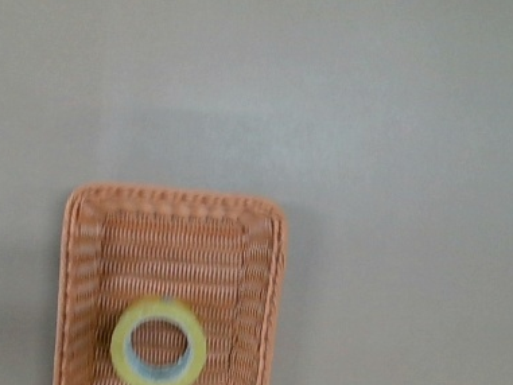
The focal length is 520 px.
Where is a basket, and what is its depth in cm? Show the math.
Position in the image: (205, 249)
Endpoints: (58, 326), (272, 342)
Apparent span = √((272 − 58)² + (342 − 326)²) = 215 px
Real span ≈ 24.1 cm
Depth = focal length × real span / apparent span = 520 × 24.1 / 215 = 58.3 cm
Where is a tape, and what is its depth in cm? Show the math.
Position in the image: (148, 378)
Endpoints: (111, 346), (205, 346)
Apparent span = 205 − 111 = 94 px
Real span ≈ 10.8 cm
Depth = focal length × real span / apparent span = 520 × 10.8 / 94 = 59.7 cm
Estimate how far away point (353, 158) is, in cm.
62.6
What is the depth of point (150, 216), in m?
0.62
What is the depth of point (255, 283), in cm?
61.1
